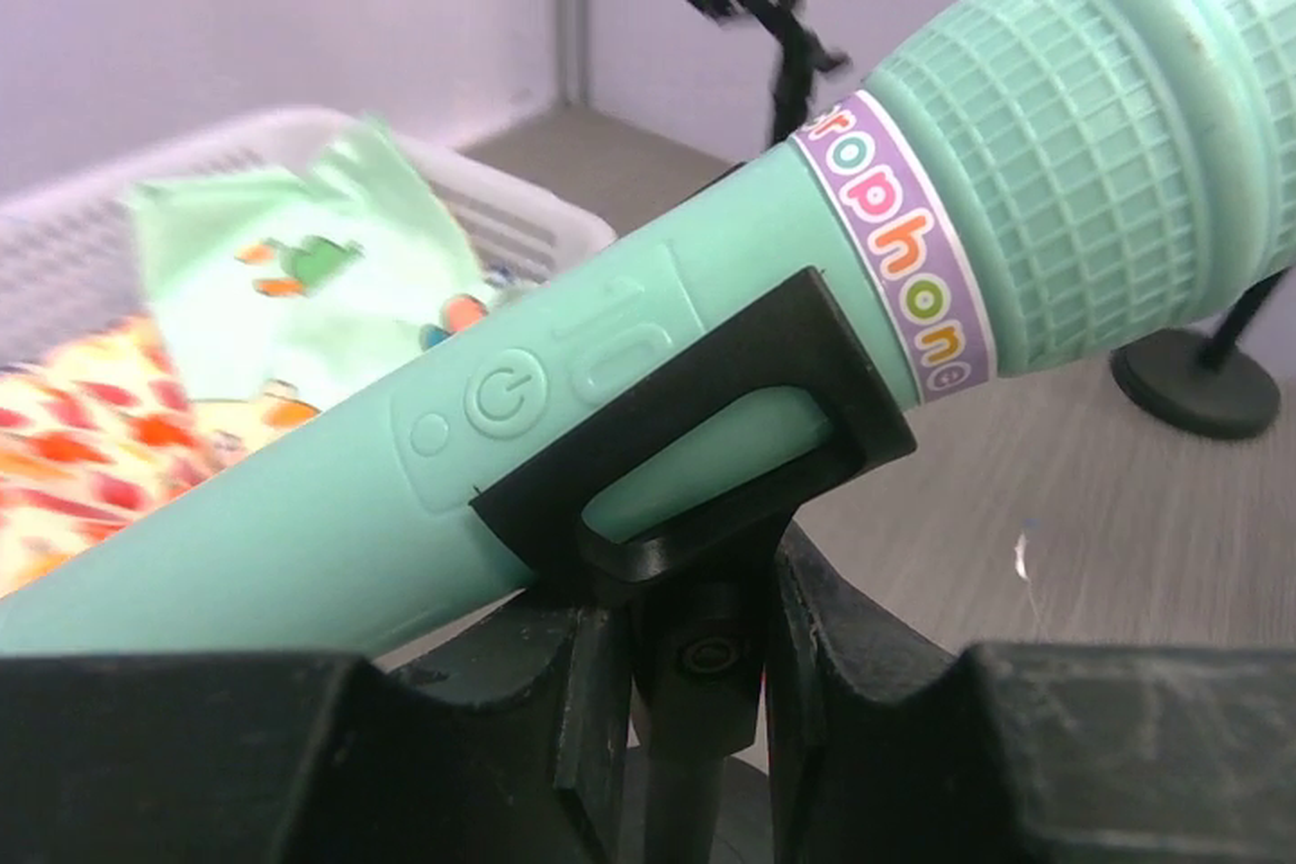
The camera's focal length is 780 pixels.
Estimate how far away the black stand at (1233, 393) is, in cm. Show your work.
Real span ≈ 7.5 cm
Edge pixels: (1206, 337), (1254, 436)
Span in the image = √((1254 − 1206)² + (436 − 337)²) = 110 px
Depth = focal length × real span / span in the image = 780 × 7.5 / 110 = 53.2 cm
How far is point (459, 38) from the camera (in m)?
0.676
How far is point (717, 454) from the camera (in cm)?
8.1
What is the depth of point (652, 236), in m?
0.083
